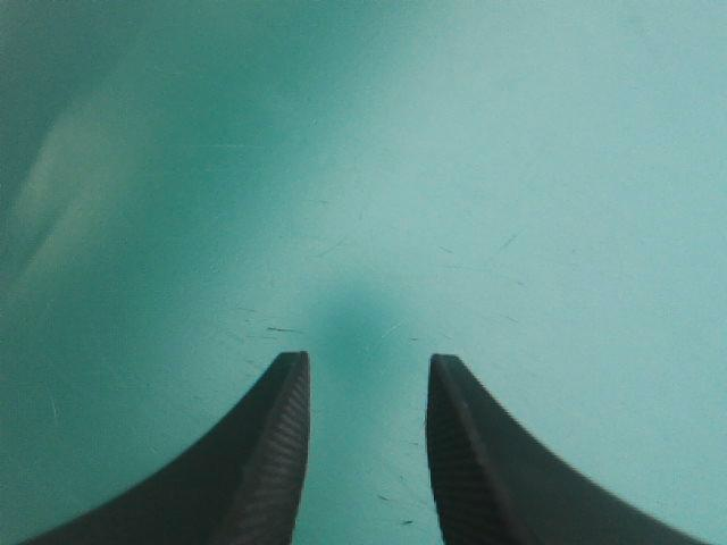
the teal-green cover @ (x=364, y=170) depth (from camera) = 0.34 meters.
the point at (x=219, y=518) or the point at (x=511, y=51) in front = The point at (x=219, y=518).
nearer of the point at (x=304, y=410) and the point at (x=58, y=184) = The point at (x=304, y=410).
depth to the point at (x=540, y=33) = 0.35 meters.
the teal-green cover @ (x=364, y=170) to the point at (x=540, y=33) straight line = 0.14 meters.
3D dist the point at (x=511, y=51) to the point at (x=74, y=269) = 0.29 meters.
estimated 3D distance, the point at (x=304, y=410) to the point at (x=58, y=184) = 0.28 meters.
